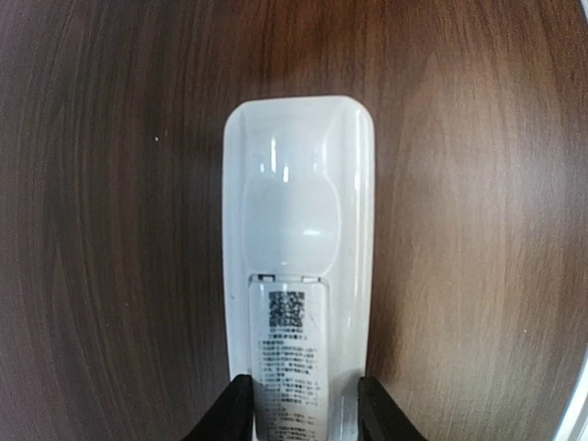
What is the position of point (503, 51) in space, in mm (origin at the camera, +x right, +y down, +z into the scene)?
(79, -70, 89)

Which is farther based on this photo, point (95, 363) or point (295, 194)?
point (95, 363)

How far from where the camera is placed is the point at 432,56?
96mm

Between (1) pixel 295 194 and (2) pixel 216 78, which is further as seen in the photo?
(2) pixel 216 78

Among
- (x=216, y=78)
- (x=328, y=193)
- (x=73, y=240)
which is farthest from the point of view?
(x=73, y=240)

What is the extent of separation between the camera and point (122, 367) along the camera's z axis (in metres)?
0.134

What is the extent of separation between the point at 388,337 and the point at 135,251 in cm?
11.2

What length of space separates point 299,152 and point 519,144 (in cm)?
8.2

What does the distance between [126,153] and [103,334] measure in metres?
0.094

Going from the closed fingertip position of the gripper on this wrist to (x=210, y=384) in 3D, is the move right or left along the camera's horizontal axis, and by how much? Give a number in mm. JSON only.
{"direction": "left", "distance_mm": 42}

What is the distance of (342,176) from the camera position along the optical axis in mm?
87

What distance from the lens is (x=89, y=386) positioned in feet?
0.468

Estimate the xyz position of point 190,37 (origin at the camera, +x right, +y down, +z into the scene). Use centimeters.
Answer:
(-4.9, -8.5, 11.3)

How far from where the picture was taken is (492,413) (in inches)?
3.98

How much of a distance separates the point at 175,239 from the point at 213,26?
0.093m

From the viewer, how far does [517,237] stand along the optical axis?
95 mm

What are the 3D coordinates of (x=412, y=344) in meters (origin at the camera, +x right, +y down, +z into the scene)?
(0.041, 0.043, 0.106)

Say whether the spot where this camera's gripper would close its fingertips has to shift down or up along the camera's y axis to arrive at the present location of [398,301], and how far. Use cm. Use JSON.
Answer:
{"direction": "up", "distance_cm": 2.7}

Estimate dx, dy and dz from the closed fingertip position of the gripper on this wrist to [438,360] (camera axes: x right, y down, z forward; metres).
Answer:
(0.052, -0.003, 0.011)

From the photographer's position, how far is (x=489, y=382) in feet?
0.330

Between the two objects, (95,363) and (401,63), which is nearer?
(401,63)

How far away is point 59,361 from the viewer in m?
0.147

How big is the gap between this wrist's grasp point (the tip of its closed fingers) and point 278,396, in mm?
13

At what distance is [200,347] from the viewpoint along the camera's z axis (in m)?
0.122

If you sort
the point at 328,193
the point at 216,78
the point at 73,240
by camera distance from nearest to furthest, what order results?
the point at 328,193 → the point at 216,78 → the point at 73,240

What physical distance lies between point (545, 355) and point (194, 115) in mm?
177

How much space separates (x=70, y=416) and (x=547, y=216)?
0.996 feet
